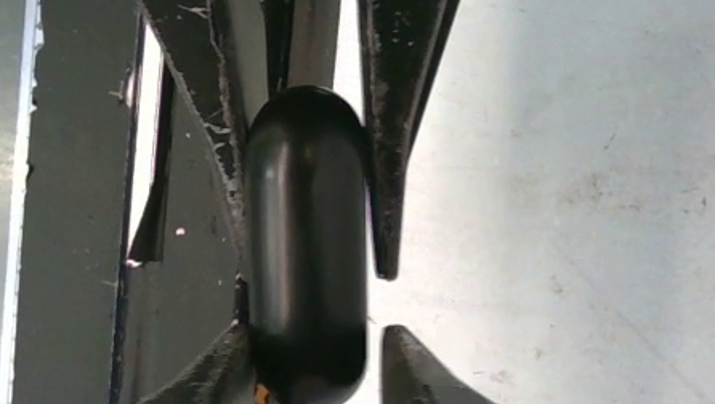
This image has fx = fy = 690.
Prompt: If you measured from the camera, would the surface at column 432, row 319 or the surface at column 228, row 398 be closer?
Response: the surface at column 228, row 398

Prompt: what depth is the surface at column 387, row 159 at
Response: It's about 14.2 cm away.

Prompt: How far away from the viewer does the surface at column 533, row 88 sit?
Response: The surface at column 533, row 88 sits about 27.5 cm away.

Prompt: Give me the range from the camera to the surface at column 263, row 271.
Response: The depth is 13.4 cm.

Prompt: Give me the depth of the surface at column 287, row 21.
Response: Maybe 30.6 cm.

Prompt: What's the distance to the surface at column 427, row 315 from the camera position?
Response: It's 28.0 cm away.

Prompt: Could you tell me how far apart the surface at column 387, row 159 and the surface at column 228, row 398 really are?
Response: Roughly 6.1 cm.

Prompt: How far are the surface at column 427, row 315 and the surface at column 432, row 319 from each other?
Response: Close to 0.3 cm.

